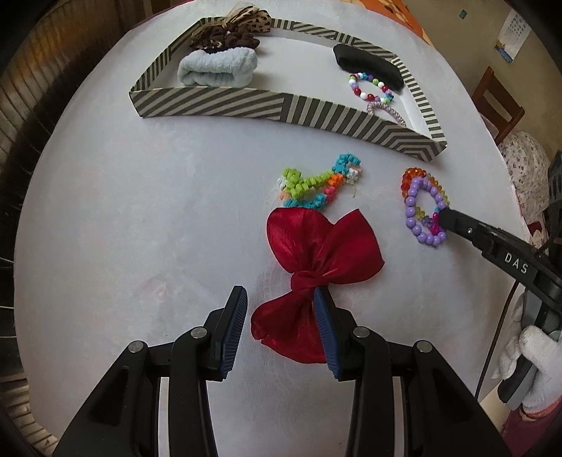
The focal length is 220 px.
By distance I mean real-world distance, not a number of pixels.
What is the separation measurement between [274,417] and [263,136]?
0.23 m

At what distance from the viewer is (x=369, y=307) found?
0.488ft

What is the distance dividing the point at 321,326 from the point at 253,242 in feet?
0.25

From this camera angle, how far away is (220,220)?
0.15 metres

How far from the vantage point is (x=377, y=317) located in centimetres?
14.8

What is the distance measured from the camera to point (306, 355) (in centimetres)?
11.9

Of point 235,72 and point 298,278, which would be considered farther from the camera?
point 235,72

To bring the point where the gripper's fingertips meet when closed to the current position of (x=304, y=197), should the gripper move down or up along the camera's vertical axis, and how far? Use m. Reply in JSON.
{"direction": "up", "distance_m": 0.062}

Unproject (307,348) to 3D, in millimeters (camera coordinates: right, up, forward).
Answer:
(16, -69, 120)

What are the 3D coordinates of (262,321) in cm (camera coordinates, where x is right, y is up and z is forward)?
(-1.0, -4.6, 10.9)

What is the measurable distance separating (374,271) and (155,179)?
18.1 cm

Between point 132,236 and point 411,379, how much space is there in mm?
185

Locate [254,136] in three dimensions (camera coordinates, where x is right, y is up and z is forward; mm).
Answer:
(-23, 86, 172)

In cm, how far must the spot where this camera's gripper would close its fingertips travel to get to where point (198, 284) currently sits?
5.5

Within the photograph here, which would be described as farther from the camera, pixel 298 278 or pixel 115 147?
pixel 115 147

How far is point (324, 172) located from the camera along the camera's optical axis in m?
0.17

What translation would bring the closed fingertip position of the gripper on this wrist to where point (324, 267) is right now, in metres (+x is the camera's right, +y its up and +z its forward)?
(0.027, 0.015, 0.002)

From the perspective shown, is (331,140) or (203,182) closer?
(203,182)

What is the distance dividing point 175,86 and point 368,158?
0.22 m

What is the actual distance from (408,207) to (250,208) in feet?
0.46

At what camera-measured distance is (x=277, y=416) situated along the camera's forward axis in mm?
117

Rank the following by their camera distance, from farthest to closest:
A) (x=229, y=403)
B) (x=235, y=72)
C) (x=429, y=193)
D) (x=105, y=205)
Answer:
1. (x=429, y=193)
2. (x=235, y=72)
3. (x=105, y=205)
4. (x=229, y=403)

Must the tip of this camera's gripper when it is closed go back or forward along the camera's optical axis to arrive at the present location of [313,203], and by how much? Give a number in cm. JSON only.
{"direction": "forward", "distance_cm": 2.1}

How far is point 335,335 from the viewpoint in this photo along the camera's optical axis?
7.7 cm

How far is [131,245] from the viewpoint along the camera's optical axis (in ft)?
0.44

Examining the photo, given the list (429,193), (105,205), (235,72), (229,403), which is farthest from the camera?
(429,193)

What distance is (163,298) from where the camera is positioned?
0.423ft
